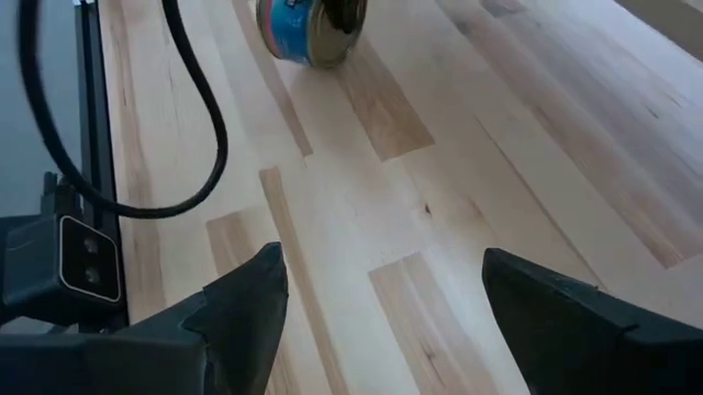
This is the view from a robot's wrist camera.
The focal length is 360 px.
(1) Which sits closer to the camera, point <42, 256> or point <81, 94>, in this frame?
[A] point <81, 94>
[B] point <42, 256>
Solution: [B] point <42, 256>
(2) Checking: how far is point <462, 126> from my camera right now?
[A] 17.8 centimeters
[B] 27.8 centimeters
Solution: [B] 27.8 centimeters
(3) If I'm looking through this camera, how far away is point <466, 67>?
[A] 31.2 centimeters
[B] 58.5 centimeters
[C] 109.6 centimeters
Solution: [A] 31.2 centimeters
(4) Where along the depth axis is point <244, 131>, counting from the camera?
[A] 27.5 centimeters
[B] 3.2 centimeters
[C] 13.4 centimeters
[D] 6.5 centimeters
Solution: [A] 27.5 centimeters
(5) Distance of point <244, 131> relative to point <403, 247>?
[A] 9.2 centimeters
[B] 15.1 centimeters
Solution: [B] 15.1 centimeters
(6) Taking depth into account, what's the distance between point <42, 256> and point <466, 67>?
[A] 15.7 centimeters
[B] 31.9 centimeters
Solution: [B] 31.9 centimeters
(7) Give me the range from the camera to point <403, 247>.
[A] 13.1 centimeters
[B] 22.8 centimeters
Solution: [B] 22.8 centimeters
